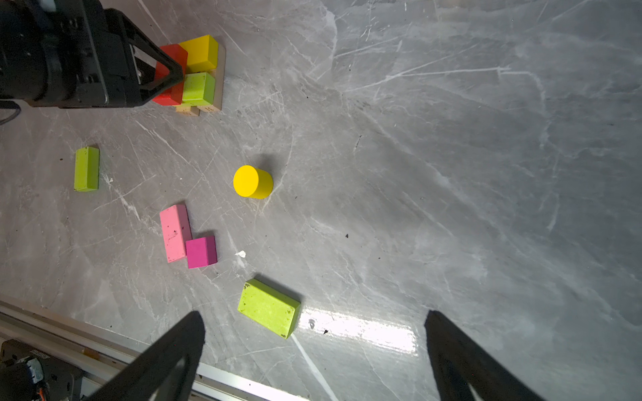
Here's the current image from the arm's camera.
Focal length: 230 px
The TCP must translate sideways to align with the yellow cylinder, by 6 centimetres left.
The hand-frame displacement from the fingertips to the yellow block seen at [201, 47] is 13 centimetres left, 11 centimetres up and 24 centimetres forward.
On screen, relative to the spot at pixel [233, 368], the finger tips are higher.
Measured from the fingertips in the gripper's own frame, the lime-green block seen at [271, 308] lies 4 centimetres left, 11 centimetres down and 9 centimetres forward.
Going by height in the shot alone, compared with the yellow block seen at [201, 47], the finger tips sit lower.
